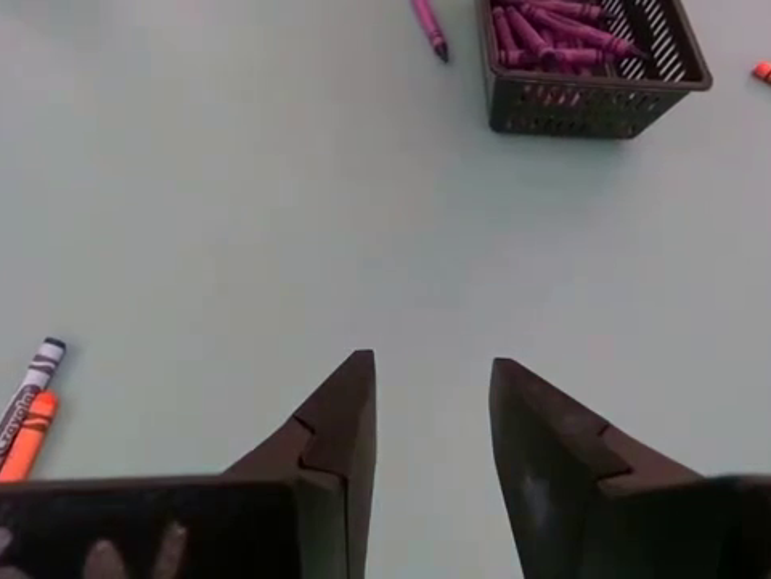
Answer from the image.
How far ahead of the fingertips is the orange crayon seen at (26, 441), measured along the gripper's pointing direction?
7.1 centimetres
How far ahead of the fingertips is the loose purple crayon seen at (428, 26), measured along the gripper's pointing direction?
27.4 centimetres
Should you shift left or right to be lined up with the orange crayon seen at (26, 441)?
left
The orange crayon seen at (26, 441) - up or down from the gripper's centerline in the wrist image?
down
